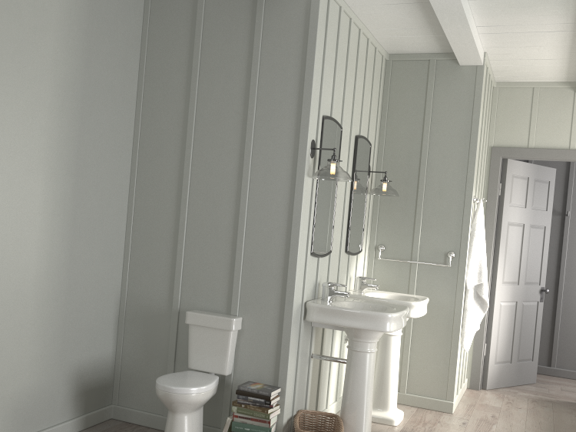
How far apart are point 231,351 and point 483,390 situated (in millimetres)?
3176

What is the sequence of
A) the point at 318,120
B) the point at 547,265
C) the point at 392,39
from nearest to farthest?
the point at 318,120 < the point at 392,39 < the point at 547,265

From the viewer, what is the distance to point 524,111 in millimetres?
6183

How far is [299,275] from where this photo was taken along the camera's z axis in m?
3.99

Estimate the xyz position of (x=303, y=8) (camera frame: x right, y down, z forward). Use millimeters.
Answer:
(89, -1193, 3952)

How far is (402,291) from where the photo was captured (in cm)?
546

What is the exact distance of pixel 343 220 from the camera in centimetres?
474

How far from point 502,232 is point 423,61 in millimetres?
1798

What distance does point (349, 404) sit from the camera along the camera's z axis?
4.12 metres

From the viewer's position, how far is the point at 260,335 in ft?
13.0

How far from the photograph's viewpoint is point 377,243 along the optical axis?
5547 millimetres

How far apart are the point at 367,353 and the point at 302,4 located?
6.86ft

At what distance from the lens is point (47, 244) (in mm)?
3611

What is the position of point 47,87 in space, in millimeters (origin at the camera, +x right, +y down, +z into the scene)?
(-1270, -678, 3527)

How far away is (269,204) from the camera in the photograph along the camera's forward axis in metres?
3.98

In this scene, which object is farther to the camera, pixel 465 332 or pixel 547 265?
pixel 547 265

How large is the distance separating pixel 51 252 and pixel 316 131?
1671 mm

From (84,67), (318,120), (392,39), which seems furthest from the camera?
(392,39)

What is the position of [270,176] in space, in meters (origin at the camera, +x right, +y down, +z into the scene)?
(-0.10, -0.23, 3.99)

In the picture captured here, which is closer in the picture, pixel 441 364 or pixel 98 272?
pixel 98 272

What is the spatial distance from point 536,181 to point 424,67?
73.6 inches

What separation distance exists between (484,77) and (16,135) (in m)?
3.70

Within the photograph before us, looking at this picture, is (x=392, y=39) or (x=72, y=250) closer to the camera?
(x=72, y=250)
